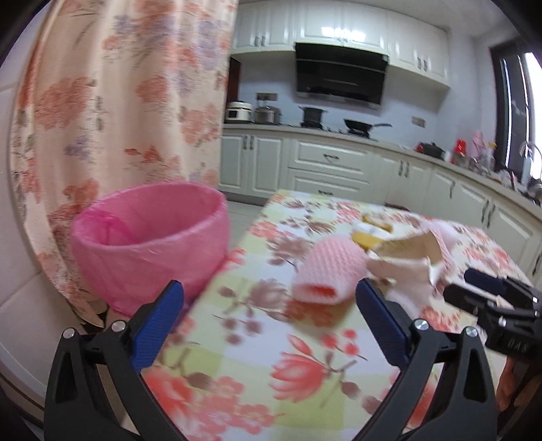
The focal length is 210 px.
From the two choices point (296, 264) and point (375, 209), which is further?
point (375, 209)

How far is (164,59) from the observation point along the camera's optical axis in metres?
0.315

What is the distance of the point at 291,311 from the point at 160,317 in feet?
0.540

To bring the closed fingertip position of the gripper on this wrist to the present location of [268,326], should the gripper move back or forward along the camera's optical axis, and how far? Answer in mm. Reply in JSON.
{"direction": "forward", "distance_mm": 67}

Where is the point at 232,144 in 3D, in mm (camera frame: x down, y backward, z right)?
(-745, -1863, -353)

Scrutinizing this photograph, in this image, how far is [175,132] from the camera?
1.478ft

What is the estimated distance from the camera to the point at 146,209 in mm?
351

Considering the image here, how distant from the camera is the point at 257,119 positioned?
74.59 inches

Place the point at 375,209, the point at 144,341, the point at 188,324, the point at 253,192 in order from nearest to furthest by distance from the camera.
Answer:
the point at 144,341, the point at 188,324, the point at 375,209, the point at 253,192

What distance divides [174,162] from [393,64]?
2.083 meters

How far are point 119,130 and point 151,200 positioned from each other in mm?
178

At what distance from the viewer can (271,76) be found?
76.76 inches

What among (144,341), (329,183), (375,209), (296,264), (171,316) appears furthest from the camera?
(329,183)

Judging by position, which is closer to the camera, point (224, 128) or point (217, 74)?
point (217, 74)

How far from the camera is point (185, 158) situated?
533 millimetres

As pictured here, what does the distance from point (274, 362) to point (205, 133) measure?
63.8 centimetres

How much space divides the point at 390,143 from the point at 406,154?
542mm

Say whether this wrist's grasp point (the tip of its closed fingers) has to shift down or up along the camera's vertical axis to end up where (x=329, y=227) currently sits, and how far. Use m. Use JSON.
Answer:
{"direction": "up", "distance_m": 0.027}

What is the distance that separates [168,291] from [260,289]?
0.536ft

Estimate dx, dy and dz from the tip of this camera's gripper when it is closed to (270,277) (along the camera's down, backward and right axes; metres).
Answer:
(0.035, -0.136, 0.001)

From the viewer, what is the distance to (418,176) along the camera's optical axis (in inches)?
57.35

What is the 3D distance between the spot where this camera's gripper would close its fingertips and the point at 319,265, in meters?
0.096

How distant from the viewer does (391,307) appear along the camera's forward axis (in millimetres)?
77

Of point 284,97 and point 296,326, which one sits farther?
point 284,97

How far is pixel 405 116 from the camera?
1695 mm

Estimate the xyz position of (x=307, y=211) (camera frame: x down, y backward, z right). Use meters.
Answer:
(-0.028, -0.473, 0.084)

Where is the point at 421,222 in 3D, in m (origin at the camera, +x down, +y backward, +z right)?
(-0.003, -0.471, 0.420)
